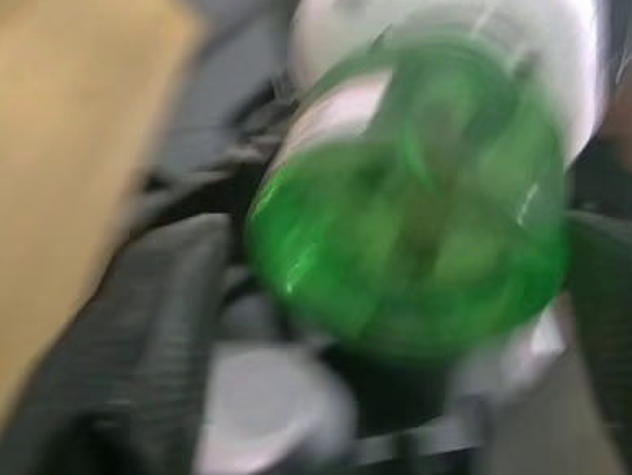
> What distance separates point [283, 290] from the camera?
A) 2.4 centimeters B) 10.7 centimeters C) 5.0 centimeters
B) 10.7 centimeters
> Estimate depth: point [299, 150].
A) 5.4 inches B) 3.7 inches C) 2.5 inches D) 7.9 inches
B) 3.7 inches
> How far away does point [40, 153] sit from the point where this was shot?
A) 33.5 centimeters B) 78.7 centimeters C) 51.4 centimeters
A) 33.5 centimeters
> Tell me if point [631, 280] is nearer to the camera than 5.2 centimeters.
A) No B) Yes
A) No
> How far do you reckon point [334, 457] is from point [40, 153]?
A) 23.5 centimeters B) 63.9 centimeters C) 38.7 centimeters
A) 23.5 centimeters
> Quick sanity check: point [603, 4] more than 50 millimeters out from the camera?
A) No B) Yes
B) Yes
